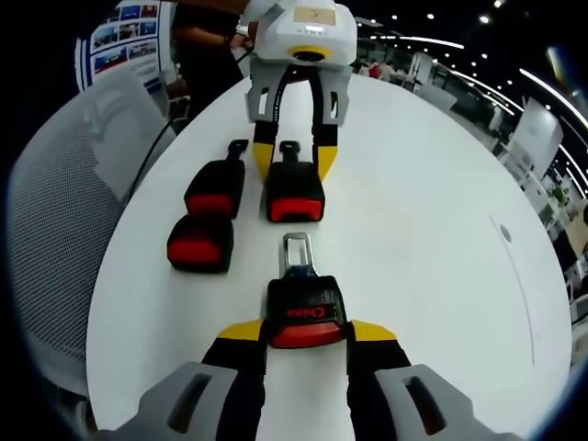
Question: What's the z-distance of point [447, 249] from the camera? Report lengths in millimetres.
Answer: About 187 millimetres.

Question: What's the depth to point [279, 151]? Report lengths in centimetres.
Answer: About 27 centimetres.

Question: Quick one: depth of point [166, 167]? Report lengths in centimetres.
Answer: About 23 centimetres.

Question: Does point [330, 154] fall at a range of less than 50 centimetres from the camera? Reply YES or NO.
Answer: YES.

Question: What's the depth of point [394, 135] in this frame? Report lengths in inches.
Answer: About 14 inches.

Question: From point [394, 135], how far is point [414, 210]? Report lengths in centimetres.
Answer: About 24 centimetres.

